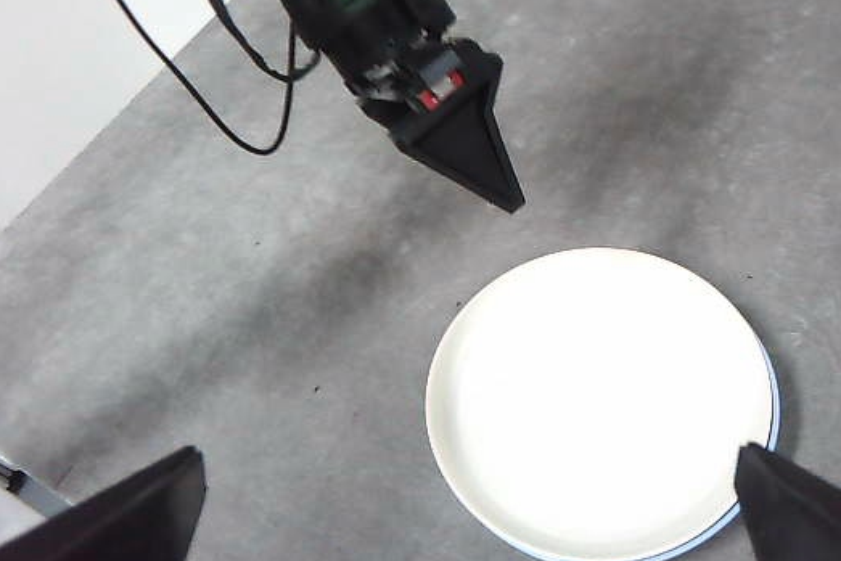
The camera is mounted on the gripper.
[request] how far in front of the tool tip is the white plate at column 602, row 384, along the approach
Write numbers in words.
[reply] Three hundred six millimetres.
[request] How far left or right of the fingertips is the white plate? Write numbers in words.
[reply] Eighty-four millimetres to the right.
